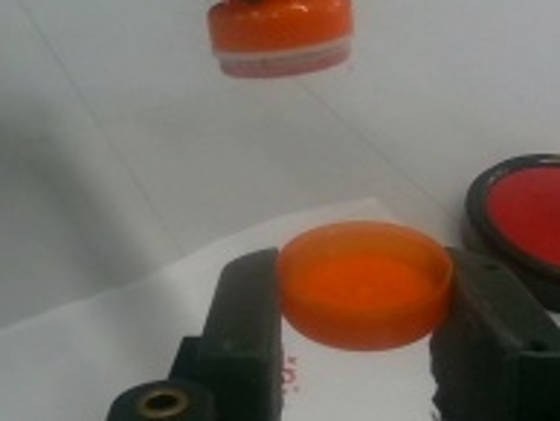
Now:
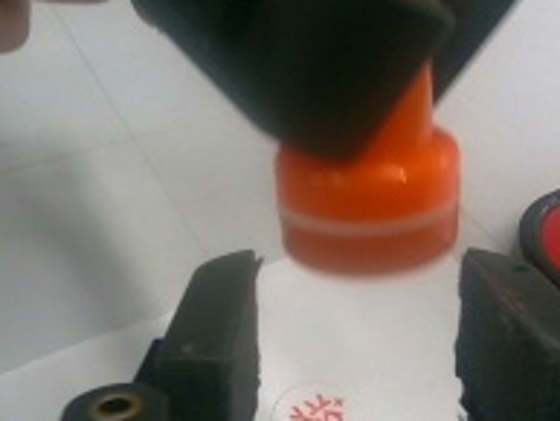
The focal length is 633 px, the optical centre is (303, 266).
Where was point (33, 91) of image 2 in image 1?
[1, 81]
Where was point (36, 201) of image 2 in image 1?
[4, 184]
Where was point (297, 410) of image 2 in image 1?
hidden
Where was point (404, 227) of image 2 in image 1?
moved
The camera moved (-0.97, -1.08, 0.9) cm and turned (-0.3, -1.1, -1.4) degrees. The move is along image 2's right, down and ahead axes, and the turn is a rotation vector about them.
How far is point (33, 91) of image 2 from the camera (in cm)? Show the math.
Same point in image 1: (1, 81)
Lens distortion: small
Without the rotation = (1, 81) rotated by (0.3, 1.1, 1.4) degrees = (20, 72)
Parallax in y = 72 - 91 = -19 px
Pixels from centre = 72 - 266 = -194 px
Depth = (focal length * move down - pixels from centre * move ahead) / parallax = (633 * (-1.08) - (-194) * 0.9) / (-19) = (-683.64 - (-174.6)) / (-19) = -509.04 / (-19) = 26.8 cm
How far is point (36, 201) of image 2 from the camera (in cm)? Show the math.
Same point in image 1: (4, 184)
Lens distortion: small
Without the rotation = (4, 184) rotated by (0.3, 1.1, 1.4) degrees = (21, 174)
Parallax in y = 174 - 201 = -27 px
Pixels from centre = 174 - 266 = -92 px
Depth = (focal length * move down - pixels from centre * move ahead) / parallax = (633 * (-1.08) - (-92) * 0.9) / (-27) = (-683.64 - (-82.8)) / (-27) = -600.84 / (-27) = 22.3 cm
